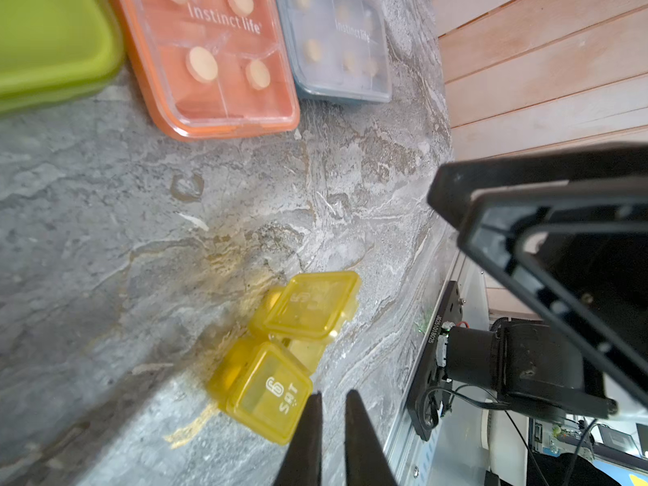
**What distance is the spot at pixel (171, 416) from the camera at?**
around 10.7cm

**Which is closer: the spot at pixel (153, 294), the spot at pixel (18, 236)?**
the spot at pixel (18, 236)

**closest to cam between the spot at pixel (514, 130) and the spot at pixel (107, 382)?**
the spot at pixel (107, 382)

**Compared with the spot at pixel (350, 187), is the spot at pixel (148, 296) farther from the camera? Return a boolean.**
false

